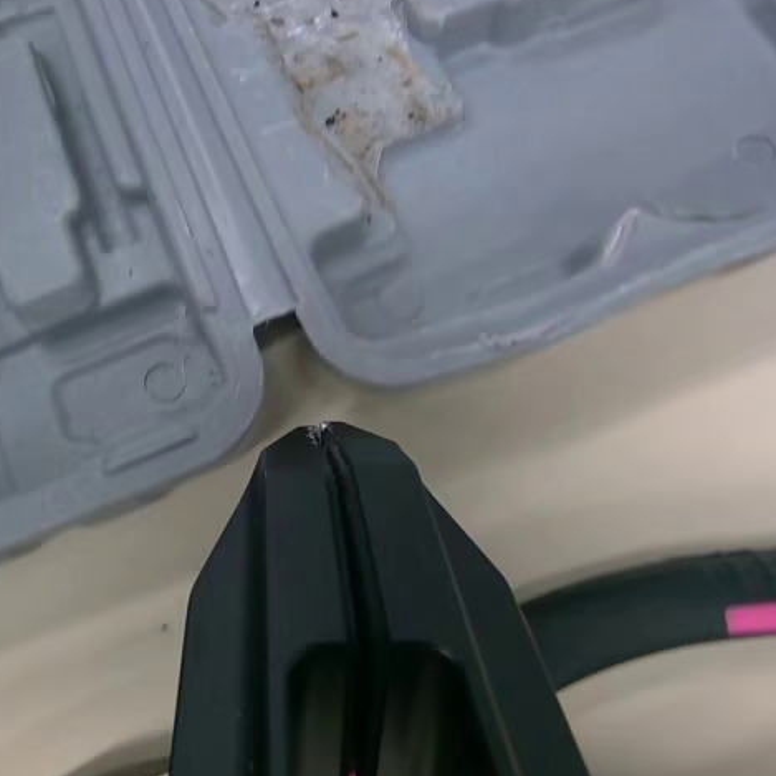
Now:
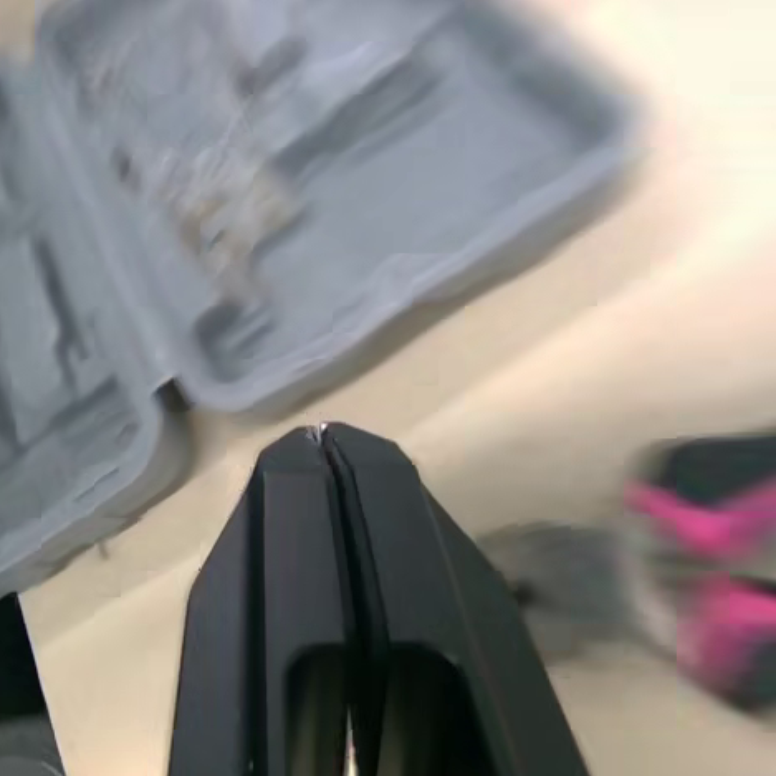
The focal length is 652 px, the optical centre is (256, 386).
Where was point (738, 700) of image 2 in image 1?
out of view
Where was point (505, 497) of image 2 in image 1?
hidden
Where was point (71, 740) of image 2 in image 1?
out of view
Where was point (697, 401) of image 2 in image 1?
hidden
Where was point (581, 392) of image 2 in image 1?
hidden
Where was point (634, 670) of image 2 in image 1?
out of view
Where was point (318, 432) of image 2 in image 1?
on the gripper
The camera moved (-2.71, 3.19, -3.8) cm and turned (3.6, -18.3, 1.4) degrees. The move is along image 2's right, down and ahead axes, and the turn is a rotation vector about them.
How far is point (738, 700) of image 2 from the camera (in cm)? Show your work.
Match in image 1: out of view, so can't triangulate
Estimated depth ~ 11.4 cm
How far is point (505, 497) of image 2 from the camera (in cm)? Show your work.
Match in image 1: hidden, so can't triangulate
Estimated depth ~ 14.5 cm
